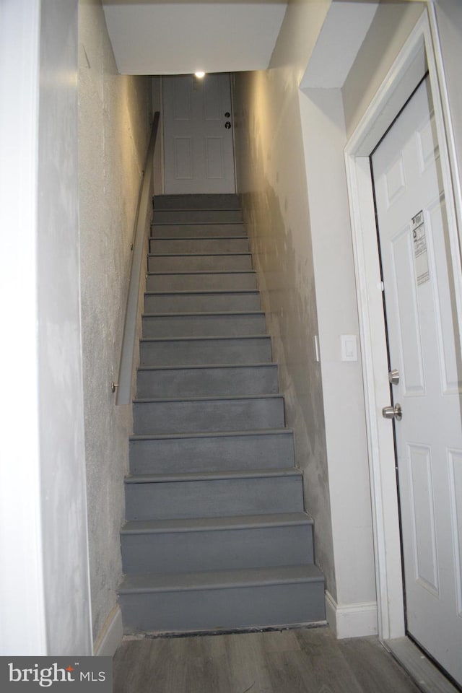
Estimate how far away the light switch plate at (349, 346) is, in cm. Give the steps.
Endpoints: (348, 334), (349, 362)
Actual size ≈ 11.2 cm
Apparent size = sqrt((349 - 348)^2 + (362 - 334)^2) = 28 px
Focal length ≈ 520 px
Depth = focal length * actual size / apparent size = 520 * 11.2 / 28 = 208.0 cm
